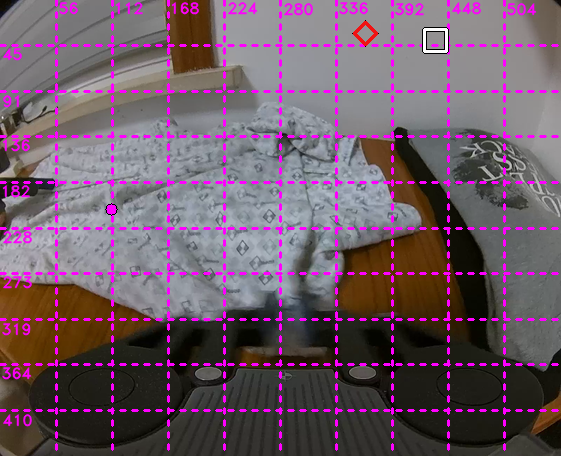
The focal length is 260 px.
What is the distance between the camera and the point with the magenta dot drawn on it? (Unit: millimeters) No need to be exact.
241 millimeters
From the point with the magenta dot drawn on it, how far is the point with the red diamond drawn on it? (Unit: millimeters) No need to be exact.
398 millimeters
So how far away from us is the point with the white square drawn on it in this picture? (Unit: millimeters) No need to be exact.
260 millimeters
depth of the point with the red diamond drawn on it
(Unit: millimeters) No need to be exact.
274 millimeters
